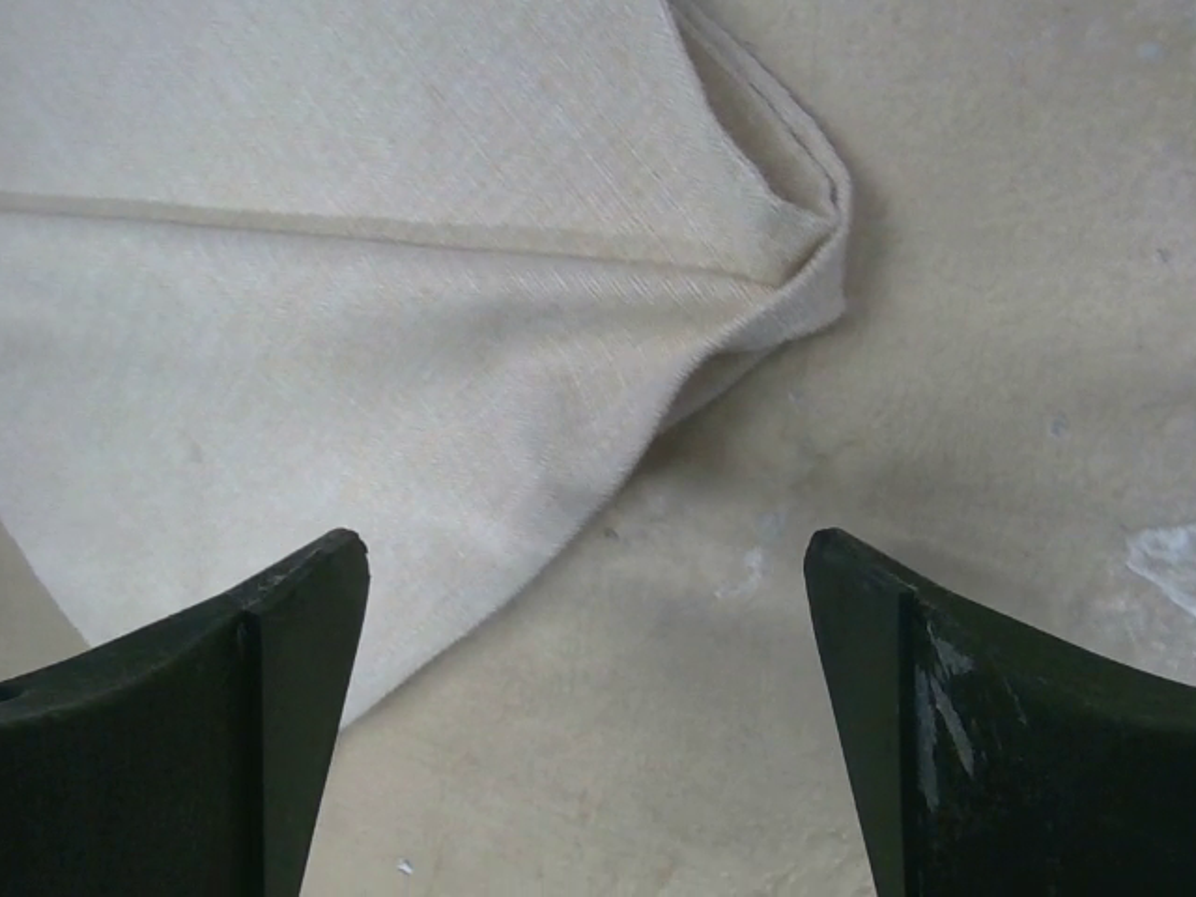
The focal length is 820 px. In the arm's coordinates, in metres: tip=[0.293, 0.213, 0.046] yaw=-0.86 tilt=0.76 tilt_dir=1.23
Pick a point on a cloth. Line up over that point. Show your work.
Cloth: at (290, 270)
Going straight down, the gripper lands at: (654, 494)
Gap right in the image: about -0.094 m
Gap up in the image: about 0.048 m
Image right, in the arm's axes = (cos(yaw), sin(yaw)) = (cos(-0.86), sin(-0.86)) = (0.652, -0.758)
Image up, in the arm's axes = (-sin(yaw), cos(yaw)) = (0.758, 0.652)
Move = gap right * image right + gap up * image up = -0.094 * (0.652, -0.758) + 0.048 * (0.758, 0.652) = (-0.025, 0.103) m
Goal = tip + move = (0.293, 0.213) + (-0.025, 0.103) = (0.268, 0.316) m
Distance to move = sqrt((-0.025)^2 + 0.103^2) = 0.106 m
Already lined up (within 0.02 m)? 0.106 >= 0.02, so no
